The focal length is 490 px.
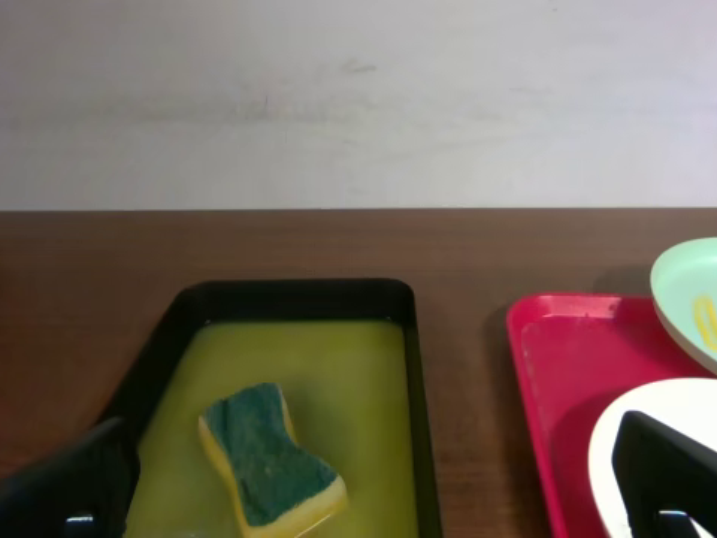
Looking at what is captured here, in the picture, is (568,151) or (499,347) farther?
(568,151)

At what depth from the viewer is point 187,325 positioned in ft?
1.287

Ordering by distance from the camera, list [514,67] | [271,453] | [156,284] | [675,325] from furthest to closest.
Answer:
[514,67] > [156,284] > [675,325] > [271,453]

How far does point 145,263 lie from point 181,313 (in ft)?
0.561

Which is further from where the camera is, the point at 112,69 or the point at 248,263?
the point at 112,69

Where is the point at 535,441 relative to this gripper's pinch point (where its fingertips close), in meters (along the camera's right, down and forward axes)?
(0.101, 0.068, 0.184)

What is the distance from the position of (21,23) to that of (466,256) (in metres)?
0.561

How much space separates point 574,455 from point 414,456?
9.7 cm

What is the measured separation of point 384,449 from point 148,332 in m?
0.236

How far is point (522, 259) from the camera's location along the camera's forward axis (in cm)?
49.9

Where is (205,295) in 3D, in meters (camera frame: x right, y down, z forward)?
(-0.124, 0.021, 0.399)

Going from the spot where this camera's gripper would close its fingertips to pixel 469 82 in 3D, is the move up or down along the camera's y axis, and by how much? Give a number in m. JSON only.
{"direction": "up", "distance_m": 0.247}

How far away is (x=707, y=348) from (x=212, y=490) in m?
0.333

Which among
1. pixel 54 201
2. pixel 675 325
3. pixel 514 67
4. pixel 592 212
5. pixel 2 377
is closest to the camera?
pixel 675 325

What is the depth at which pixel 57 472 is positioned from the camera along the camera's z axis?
0.075 meters

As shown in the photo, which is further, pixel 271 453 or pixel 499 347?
pixel 499 347

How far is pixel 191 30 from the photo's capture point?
547mm

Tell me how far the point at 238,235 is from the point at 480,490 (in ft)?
1.327

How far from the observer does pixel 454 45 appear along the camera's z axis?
531mm

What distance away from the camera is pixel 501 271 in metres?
0.480

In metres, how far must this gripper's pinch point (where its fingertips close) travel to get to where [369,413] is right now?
0.232

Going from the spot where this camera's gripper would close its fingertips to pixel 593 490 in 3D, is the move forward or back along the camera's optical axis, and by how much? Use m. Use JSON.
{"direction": "forward", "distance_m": 0.148}

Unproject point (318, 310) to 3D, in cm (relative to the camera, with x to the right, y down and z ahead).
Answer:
(-3.2, 3.4, 40.7)

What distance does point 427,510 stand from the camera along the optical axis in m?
0.244

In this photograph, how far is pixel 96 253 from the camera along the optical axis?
1.811ft

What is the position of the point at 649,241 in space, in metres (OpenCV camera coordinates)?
(0.322, -0.031, 0.521)

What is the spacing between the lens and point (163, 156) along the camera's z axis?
24.39 inches
